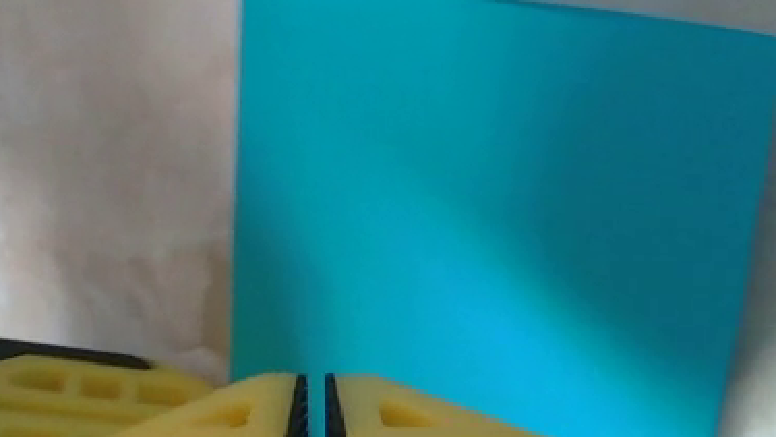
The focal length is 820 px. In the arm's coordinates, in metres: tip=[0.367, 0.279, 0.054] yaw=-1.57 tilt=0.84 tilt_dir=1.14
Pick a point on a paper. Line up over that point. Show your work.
Paper: pixel (499, 220)
Going straight down, the gripper lands at: (491, 323)
Error right in the picture ≈ 0.001 m
Error up in the picture ≈ 0.016 m
Picture right, in the arm's axes = (cos(yaw), sin(yaw)) = (cos(-1.57), sin(-1.57)) = (0.001, -1.000)
Picture up, in the arm's axes = (-sin(yaw), cos(yaw)) = (1.000, 0.001)
Move = error right × picture right + error up × picture up = 0.001 × (0.001, -1.000) + 0.016 × (1.000, 0.001) = (0.016, -0.001) m
Target = tip + move = (0.367, 0.279) + (0.016, -0.001) = (0.383, 0.278) m
Distance to move = √(0.016² + (-0.001)²) = 0.016 m
Lined up already (within 0.02 m)? 0.016 < 0.02, so yes
